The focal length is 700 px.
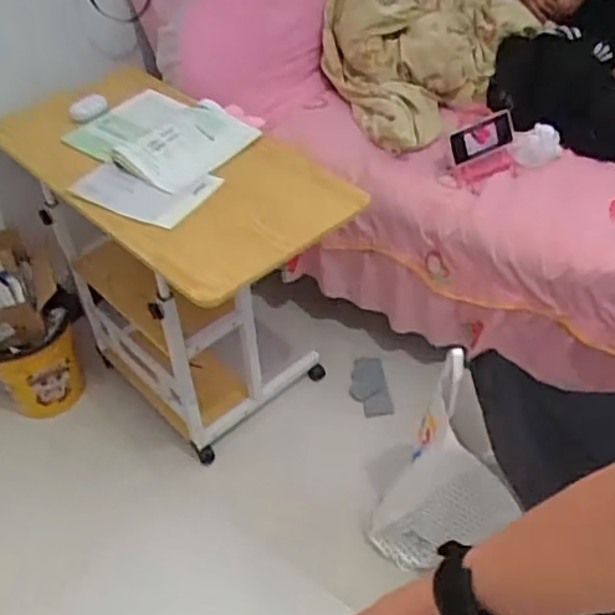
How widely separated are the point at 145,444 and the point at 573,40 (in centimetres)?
139.9

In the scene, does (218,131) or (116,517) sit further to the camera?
(116,517)

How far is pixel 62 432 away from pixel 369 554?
79.4cm

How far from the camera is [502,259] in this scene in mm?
1481

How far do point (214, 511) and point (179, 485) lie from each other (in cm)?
10.3

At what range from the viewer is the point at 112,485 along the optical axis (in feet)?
5.30

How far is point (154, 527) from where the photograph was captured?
5.150 feet

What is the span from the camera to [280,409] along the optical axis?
1.72 meters

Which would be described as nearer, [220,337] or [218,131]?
[218,131]

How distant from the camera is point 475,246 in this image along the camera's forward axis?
59.38 inches

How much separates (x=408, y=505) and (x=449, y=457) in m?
0.16

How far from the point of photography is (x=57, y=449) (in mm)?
1663

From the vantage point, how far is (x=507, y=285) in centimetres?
150.1

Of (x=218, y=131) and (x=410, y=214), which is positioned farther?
(x=410, y=214)

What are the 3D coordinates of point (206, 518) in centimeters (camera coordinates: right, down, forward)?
(-23.3, 48.8, 159.7)

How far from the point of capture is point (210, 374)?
1.73 metres

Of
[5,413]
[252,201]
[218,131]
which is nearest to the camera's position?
[252,201]

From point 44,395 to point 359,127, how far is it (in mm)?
1018

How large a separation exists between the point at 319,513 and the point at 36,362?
29.47 inches

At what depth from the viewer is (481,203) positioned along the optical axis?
5.103ft

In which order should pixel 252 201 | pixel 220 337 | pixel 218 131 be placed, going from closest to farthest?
pixel 252 201 → pixel 218 131 → pixel 220 337

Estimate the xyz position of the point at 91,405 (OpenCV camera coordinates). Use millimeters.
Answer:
(-543, 246, 1733)

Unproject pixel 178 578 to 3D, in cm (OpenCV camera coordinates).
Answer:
(-28.5, 59.8, 152.3)
